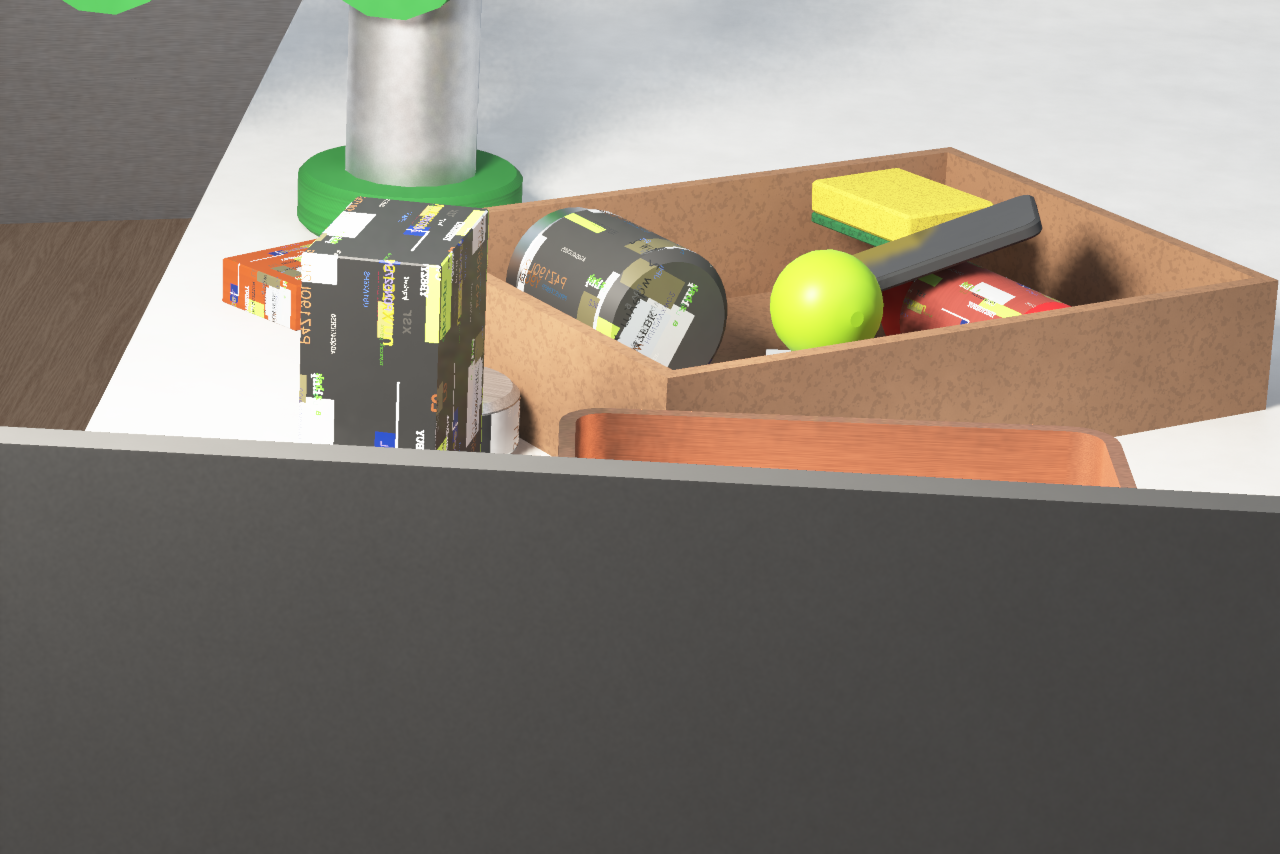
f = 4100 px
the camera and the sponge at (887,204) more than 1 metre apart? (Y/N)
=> Y
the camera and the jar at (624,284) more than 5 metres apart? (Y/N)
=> N
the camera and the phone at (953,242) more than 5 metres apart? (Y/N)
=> N
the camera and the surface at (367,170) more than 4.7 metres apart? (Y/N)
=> N
